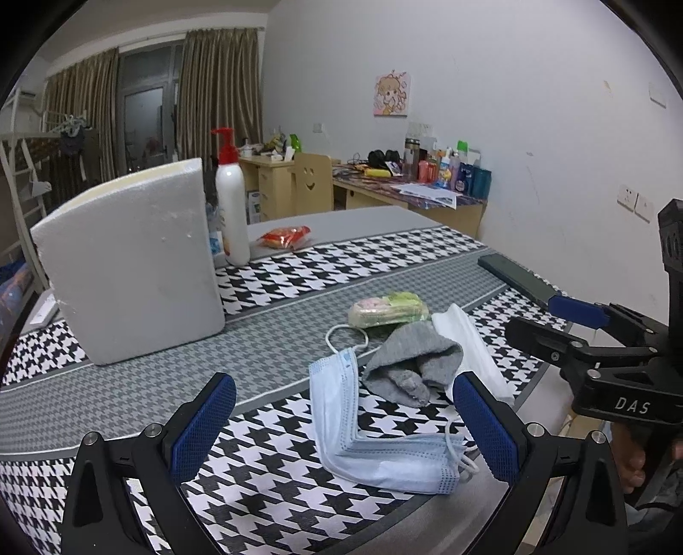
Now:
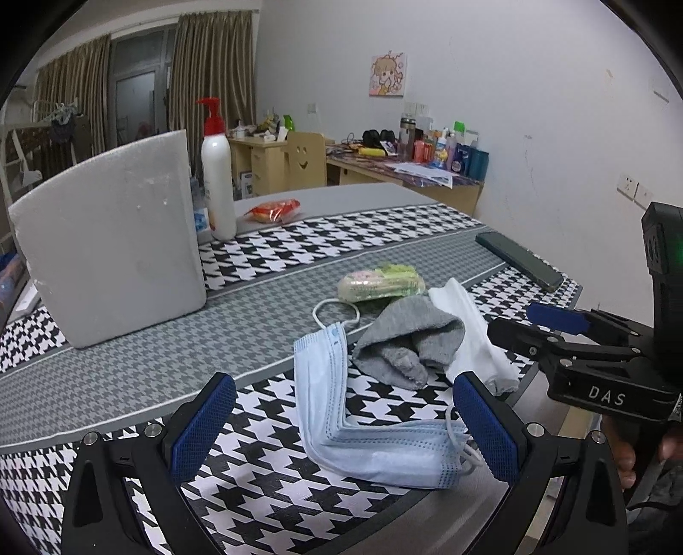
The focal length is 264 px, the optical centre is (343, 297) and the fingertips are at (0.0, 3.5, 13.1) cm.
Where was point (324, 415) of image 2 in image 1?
[338, 430]
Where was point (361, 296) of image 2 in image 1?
[369, 323]
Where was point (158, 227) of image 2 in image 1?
[181, 257]
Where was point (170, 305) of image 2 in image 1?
[190, 327]
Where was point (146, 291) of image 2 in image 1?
[168, 315]
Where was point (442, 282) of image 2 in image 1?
[445, 307]
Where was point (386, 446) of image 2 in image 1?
[392, 456]
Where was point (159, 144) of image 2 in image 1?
[182, 180]
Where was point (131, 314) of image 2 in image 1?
[153, 335]
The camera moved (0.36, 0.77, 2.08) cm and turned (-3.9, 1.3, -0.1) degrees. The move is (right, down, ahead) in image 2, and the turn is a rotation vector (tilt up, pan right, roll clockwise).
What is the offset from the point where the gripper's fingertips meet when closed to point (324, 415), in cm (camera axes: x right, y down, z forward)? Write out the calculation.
Match in image 1: (338, 430)
Lens distortion: small
Corrected for the turn = (338, 430) rotated by (3.9, -1.3, 0.1) degrees = (332, 408)
Disparity in x = 332 − 324 = 8 px, too small to triangulate
Estimated depth ≈ 12.8 cm
Right of the camera ≈ -1.0 cm
Down from the camera ≈ 6.2 cm
From the fingertips = (right, down, depth) − fingertips = (-1.0, 6.2, 12.8) − (0.0, 3.5, 13.1) = (-1.0, 2.7, -0.3) cm
Between the fingers? no
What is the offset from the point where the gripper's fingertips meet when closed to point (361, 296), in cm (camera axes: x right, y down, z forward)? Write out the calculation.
Match in image 1: (369, 323)
Lens distortion: small
Corrected for the turn = (369, 323) rotated by (3.9, -1.3, 0.1) degrees = (363, 305)
Disparity in y = 305 − 296 = 9 px, too small to triangulate
Estimated depth ≈ 21.5 cm
Right of the camera = (x − centre x) × depth ÷ focal length = (361 − 343) × 21.5 ÷ 264 = 1.5 cm
Down from the camera = (y − centre y) × depth ÷ focal length = (296 − 297) × 21.5 ÷ 264 = -0.1 cm
From the fingertips = (right, down, depth) − fingertips = (1.5, -0.1, 21.5) − (0.0, 3.5, 13.1) = (1.5, -3.6, 8.4) cm
Between the fingers? no
